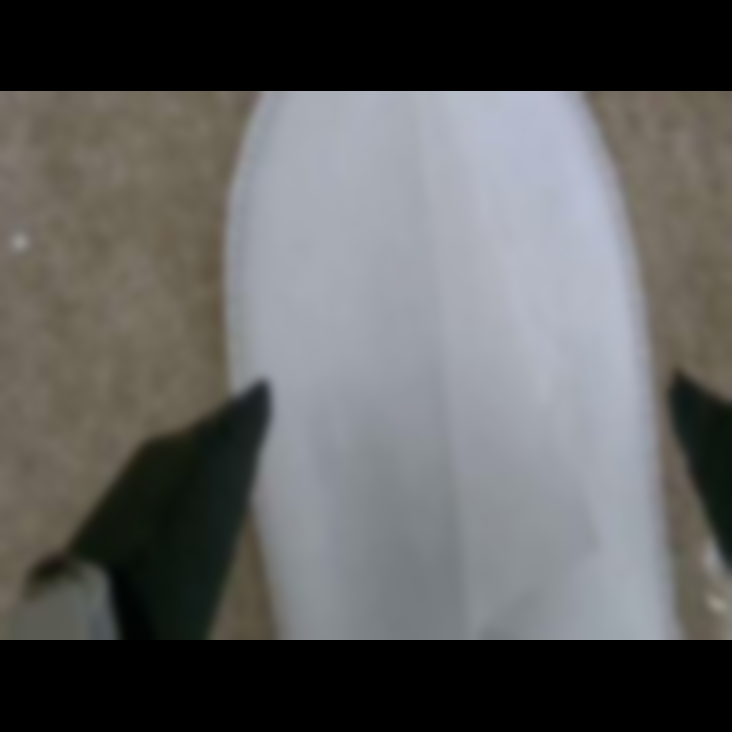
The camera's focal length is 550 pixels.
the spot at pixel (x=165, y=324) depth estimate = 7.3 inches
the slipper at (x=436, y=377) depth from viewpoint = 6.2 inches
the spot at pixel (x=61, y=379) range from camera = 7.4 inches
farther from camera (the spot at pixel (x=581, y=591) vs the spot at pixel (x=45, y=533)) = the spot at pixel (x=45, y=533)
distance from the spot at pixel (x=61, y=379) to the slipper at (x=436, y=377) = 4.8 inches
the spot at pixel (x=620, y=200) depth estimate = 6.5 inches
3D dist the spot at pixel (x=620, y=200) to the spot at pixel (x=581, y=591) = 3.5 inches
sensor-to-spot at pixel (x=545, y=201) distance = 6.4 inches
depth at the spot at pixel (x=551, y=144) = 6.5 inches
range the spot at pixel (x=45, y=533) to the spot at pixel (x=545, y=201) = 6.7 inches
